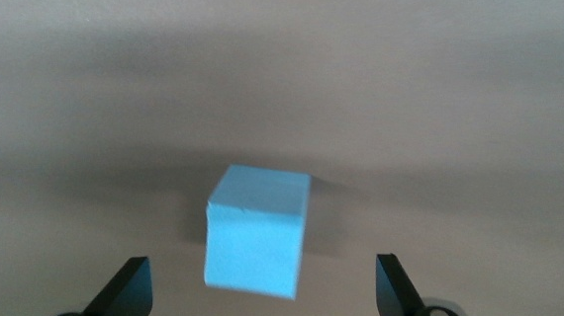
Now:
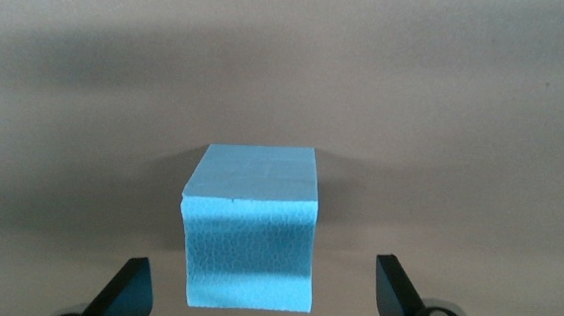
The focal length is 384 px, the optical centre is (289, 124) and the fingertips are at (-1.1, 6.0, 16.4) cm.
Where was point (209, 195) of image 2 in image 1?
[227, 204]
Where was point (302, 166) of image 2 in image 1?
[297, 188]
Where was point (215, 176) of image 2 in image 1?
[232, 190]
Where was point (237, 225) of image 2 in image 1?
[247, 228]
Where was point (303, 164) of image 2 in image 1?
[298, 186]
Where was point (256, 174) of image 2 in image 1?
[263, 191]
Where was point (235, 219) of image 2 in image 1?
[245, 224]
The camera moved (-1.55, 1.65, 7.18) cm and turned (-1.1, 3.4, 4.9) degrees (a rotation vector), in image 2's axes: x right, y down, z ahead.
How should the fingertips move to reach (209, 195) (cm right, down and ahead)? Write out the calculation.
Same point in image 1: (227, 204)
Lens distortion: small
Without the rotation = (227, 204) rotated by (1.1, -3.4, -4.9) degrees = (211, 203)
Shift in y = 203 - 195 = 8 px, too small to triangulate
Depth by eye ≈ 15.3 cm
Right of the camera = (x - centre x) * depth / focal length = (209 - 289) * 15.3 / 384 = -3.2 cm
Down from the camera = (y - centre y) * depth / focal length = (195 - 124) * 15.3 / 384 = 2.8 cm
From the fingertips = (right, down, depth) - fingertips = (-3.2, 2.8, 15.3) - (-1.1, 6.0, 16.4) = (-2.1, -3.2, -1.1) cm
Between the fingers? no
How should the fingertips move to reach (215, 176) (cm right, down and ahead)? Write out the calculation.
Same point in image 1: (232, 190)
Lens distortion: small, but the point shifts too little to triangulate reliably
Depth by eye ≈ 17.1 cm
Right of the camera = (x - centre x) * depth / focal length = (215 - 289) * 17.1 / 384 = -3.3 cm
Down from the camera = (y - centre y) * depth / focal length = (176 - 124) * 17.1 / 384 = 2.3 cm
From the fingertips = (right, down, depth) - fingertips = (-3.3, 2.3, 17.1) - (-1.1, 6.0, 16.4) = (-2.2, -3.7, 0.7) cm
Between the fingers? no
